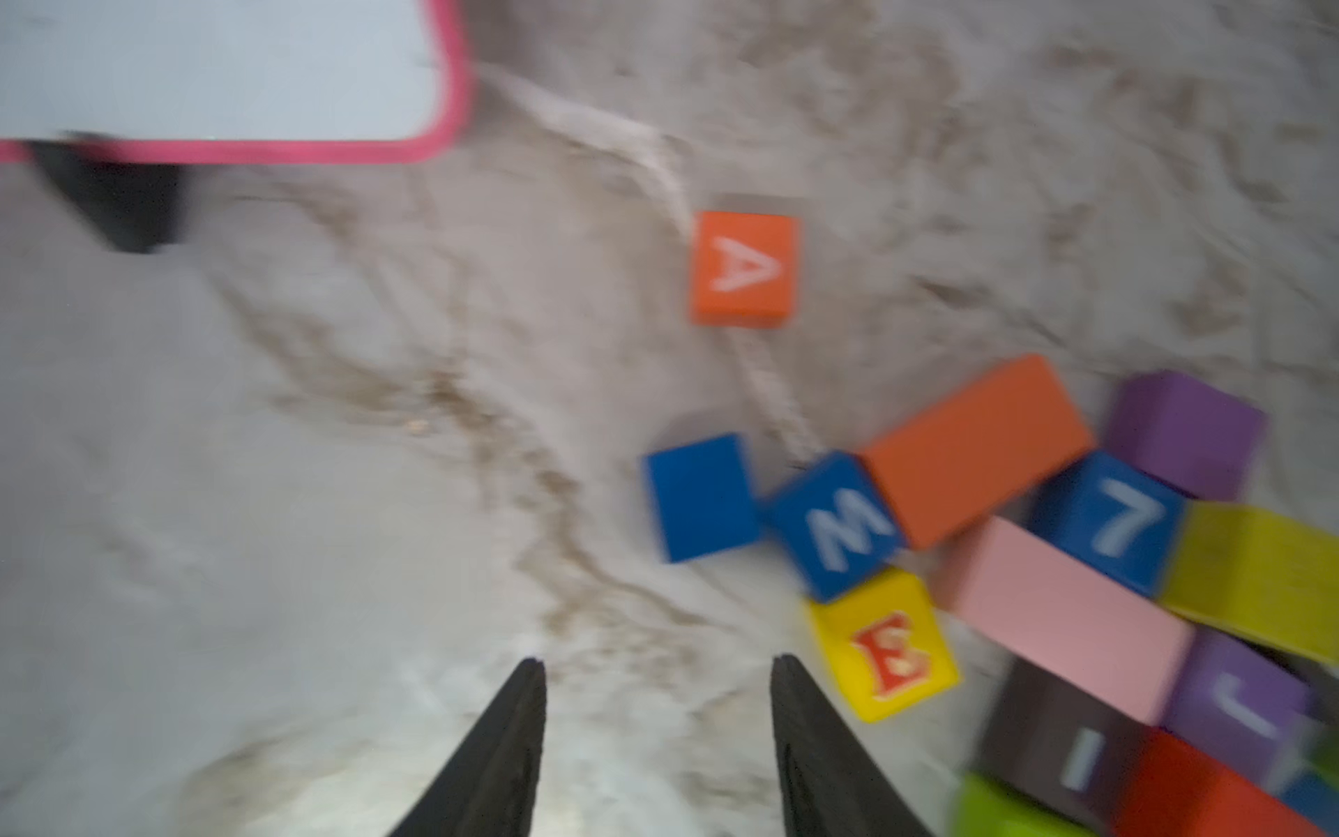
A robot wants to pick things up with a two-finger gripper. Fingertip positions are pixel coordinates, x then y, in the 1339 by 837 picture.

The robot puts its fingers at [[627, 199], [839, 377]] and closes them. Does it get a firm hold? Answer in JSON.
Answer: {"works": true}

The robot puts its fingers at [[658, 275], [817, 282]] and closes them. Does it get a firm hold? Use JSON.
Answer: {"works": true}

